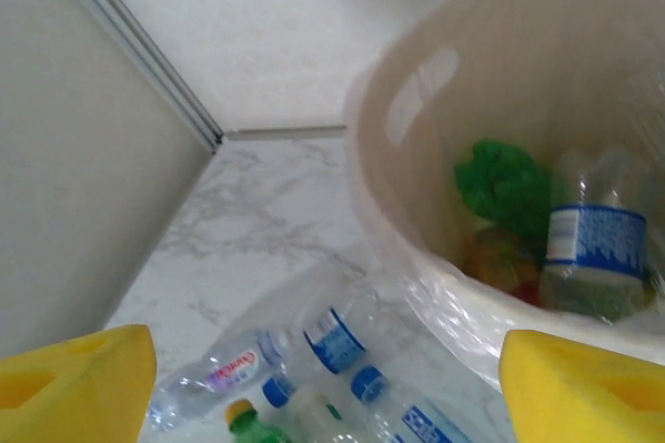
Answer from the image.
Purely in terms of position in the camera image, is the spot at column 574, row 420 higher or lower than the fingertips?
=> Lower.
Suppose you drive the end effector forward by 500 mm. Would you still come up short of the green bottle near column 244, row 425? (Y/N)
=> N.
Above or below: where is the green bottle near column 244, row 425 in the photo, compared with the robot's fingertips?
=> Below.
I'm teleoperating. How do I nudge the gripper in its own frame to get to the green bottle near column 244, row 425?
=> 8.3 cm left / 32.8 cm down / 22.1 cm forward.
